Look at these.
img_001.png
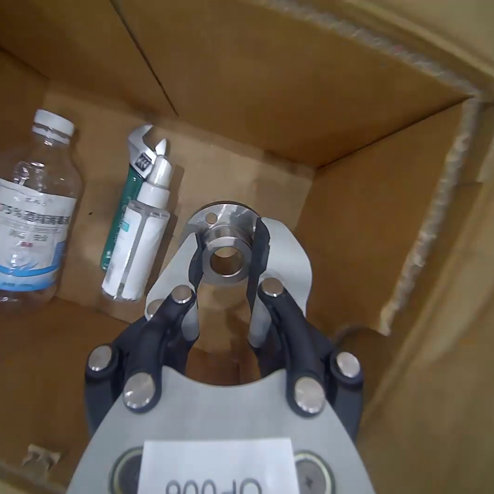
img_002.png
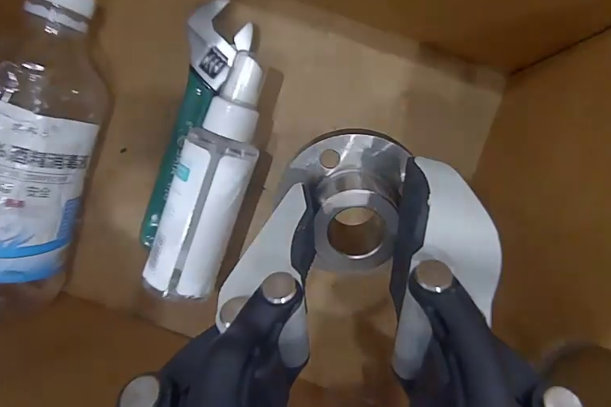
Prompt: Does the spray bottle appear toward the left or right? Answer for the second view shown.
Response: Left

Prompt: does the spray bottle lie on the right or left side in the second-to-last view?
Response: Left

